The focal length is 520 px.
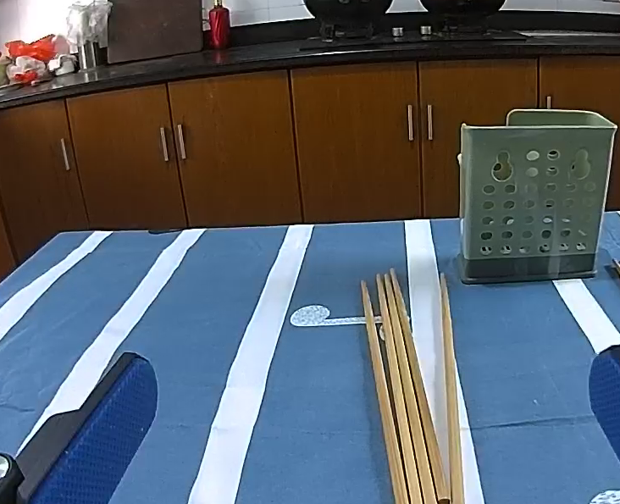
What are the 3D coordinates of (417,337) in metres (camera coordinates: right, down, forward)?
(0.080, 0.065, 0.383)

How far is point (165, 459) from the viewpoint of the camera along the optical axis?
11.38 inches

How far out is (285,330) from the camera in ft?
1.345

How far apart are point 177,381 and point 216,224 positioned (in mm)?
1327

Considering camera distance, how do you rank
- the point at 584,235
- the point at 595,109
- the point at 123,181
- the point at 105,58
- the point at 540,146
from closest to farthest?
1. the point at 540,146
2. the point at 584,235
3. the point at 595,109
4. the point at 123,181
5. the point at 105,58

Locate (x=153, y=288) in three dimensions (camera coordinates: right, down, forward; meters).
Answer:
(-0.152, 0.037, 0.492)

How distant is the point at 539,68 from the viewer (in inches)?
54.41

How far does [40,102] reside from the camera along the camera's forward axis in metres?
1.514

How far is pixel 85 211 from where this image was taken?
1.665 metres

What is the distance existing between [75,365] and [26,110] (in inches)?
58.57

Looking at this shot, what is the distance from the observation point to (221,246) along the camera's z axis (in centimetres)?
56.6

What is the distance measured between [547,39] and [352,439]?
160.7 cm

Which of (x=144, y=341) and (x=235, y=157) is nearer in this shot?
(x=144, y=341)

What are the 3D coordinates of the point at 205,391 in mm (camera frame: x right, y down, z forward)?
(-73, 96, 348)

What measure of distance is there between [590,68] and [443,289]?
1325mm

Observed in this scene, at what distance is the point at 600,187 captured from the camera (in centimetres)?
38.9

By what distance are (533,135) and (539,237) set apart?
92 millimetres

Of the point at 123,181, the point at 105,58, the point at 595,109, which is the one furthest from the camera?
the point at 105,58

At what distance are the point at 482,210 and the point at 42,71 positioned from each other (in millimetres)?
2043

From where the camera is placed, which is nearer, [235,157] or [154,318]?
[154,318]

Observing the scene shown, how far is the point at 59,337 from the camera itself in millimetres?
418

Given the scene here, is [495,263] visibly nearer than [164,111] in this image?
Yes

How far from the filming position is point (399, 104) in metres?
1.460
